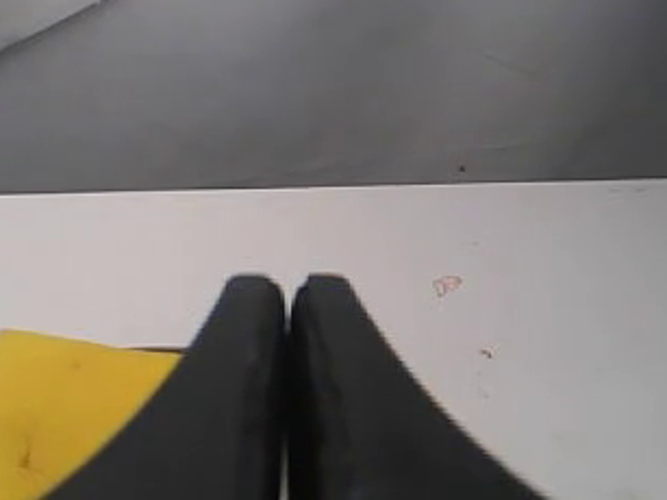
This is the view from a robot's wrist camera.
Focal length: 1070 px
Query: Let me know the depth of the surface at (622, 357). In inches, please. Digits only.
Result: 21.2
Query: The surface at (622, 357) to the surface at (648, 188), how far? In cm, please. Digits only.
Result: 19.5
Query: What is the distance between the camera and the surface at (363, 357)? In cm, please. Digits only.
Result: 9.9
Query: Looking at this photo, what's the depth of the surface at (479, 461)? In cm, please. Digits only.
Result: 8.3
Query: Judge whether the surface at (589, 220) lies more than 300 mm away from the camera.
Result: Yep.
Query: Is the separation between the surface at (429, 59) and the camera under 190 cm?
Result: Yep.
